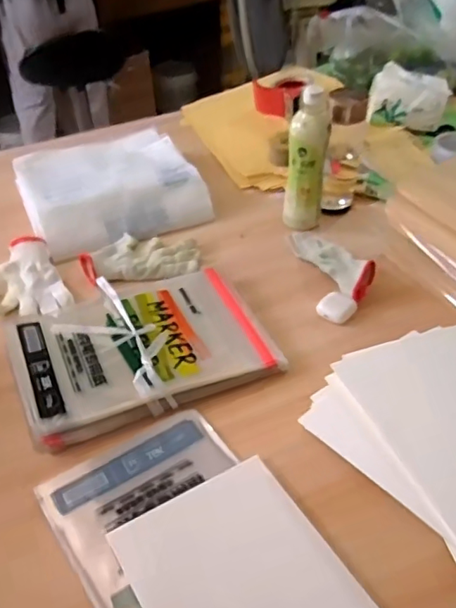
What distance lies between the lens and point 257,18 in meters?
1.482

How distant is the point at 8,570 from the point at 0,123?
8.114 feet

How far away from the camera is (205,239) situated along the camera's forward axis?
0.976m

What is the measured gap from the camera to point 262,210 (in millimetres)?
1030

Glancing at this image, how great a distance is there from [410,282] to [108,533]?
1.798ft

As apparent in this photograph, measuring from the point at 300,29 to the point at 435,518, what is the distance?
4.402ft

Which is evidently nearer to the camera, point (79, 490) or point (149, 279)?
point (79, 490)

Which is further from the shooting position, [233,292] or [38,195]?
[38,195]

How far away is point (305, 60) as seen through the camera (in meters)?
1.524

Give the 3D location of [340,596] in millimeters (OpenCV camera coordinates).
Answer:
(109, 280, 488)

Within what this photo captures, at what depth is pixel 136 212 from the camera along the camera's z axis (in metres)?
0.957

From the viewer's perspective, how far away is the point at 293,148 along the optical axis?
905 millimetres

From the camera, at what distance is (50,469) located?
617 mm

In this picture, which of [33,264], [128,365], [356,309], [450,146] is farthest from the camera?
[450,146]

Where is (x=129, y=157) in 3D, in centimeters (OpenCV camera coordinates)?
(-18.4, -26.2, 106.4)

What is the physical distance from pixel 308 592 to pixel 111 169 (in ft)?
2.566

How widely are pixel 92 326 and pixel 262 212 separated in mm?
406

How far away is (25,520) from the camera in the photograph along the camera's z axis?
57.6 cm

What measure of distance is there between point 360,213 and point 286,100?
1.122ft

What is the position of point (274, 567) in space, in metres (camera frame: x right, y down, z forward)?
(0.047, 0.268, 0.519)

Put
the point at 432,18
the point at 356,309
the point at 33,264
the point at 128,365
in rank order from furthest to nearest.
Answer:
the point at 432,18, the point at 33,264, the point at 356,309, the point at 128,365

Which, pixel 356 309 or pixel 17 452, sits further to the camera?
pixel 356 309

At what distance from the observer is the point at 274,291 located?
833 mm
